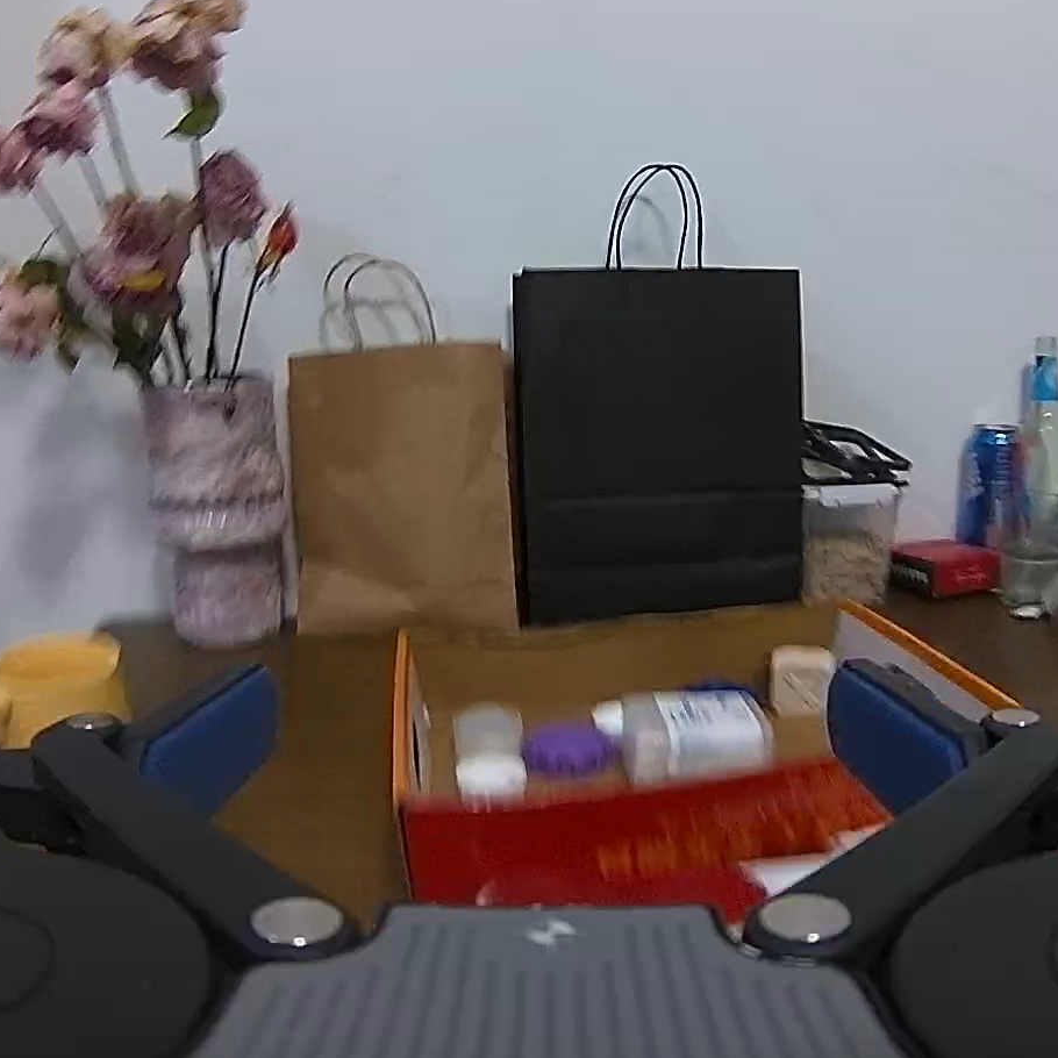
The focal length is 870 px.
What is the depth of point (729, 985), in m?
0.052
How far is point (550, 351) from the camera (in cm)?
74.3
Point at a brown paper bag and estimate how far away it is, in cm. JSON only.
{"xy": [398, 481], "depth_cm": 78.3}
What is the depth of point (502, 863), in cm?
36.3
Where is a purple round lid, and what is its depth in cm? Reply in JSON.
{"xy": [566, 749], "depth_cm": 51.5}
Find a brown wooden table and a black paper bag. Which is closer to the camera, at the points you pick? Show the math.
Brown wooden table: at (328, 760), depth ≈ 53.4 cm
Black paper bag: at (659, 447), depth ≈ 75.6 cm
Depths: 53.4 < 75.6
Answer: brown wooden table
